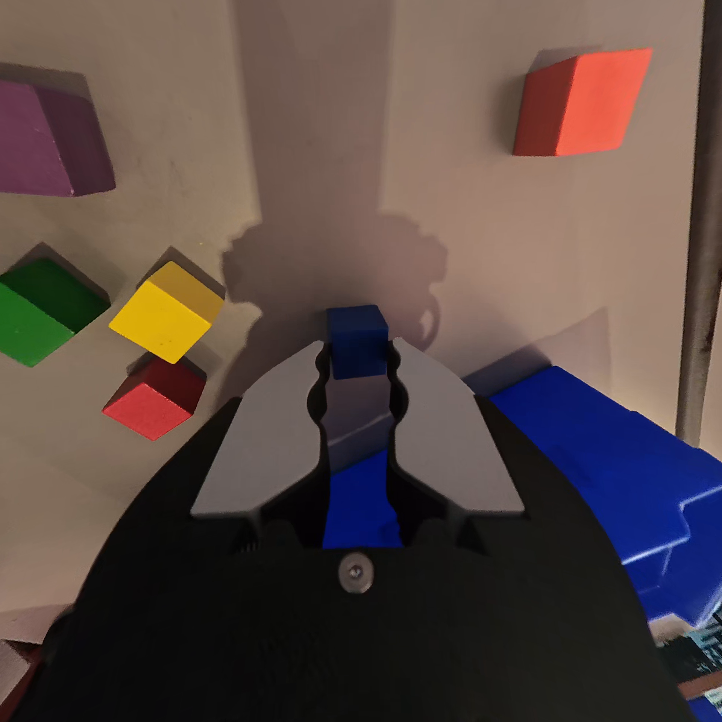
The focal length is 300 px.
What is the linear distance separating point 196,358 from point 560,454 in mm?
184

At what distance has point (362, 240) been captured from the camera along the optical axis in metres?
0.133

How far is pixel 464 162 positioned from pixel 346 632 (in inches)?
5.92

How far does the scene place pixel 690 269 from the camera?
0.568ft

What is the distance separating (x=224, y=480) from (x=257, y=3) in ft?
0.443

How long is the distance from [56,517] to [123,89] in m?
0.239

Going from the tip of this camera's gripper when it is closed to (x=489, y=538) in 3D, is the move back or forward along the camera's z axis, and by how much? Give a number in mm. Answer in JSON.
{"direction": "back", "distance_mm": 87}

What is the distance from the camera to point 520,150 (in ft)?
0.391

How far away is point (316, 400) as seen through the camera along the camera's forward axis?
10.1cm

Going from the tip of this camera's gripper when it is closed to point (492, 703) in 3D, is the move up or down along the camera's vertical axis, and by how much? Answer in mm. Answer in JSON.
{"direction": "down", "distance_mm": 49}

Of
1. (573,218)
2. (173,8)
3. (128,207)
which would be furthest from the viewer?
(573,218)

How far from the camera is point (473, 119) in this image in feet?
0.379

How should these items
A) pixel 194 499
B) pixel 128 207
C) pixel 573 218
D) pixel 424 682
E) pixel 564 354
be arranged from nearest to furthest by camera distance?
pixel 424 682
pixel 194 499
pixel 128 207
pixel 573 218
pixel 564 354

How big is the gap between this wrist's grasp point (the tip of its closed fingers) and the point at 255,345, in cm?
5.2

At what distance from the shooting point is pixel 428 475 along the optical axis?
7.1cm

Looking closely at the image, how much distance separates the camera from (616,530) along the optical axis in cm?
11.5

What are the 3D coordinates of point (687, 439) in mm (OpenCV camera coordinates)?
(299, 72, 278)

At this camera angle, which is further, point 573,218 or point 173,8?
point 573,218

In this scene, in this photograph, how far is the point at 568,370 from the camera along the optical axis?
0.658 ft

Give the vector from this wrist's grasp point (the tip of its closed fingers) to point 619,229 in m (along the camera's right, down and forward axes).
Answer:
(0.130, -0.059, 0.006)

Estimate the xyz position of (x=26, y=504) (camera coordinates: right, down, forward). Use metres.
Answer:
(-0.200, 0.086, 0.181)

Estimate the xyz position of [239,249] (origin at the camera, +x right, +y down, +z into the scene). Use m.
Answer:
(-0.050, -0.046, 0.126)

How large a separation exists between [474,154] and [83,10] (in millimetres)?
130

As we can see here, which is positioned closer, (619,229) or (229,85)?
(229,85)

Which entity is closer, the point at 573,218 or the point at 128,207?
the point at 128,207

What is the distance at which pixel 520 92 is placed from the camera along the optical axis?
113 millimetres

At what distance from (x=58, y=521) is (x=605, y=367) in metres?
0.373
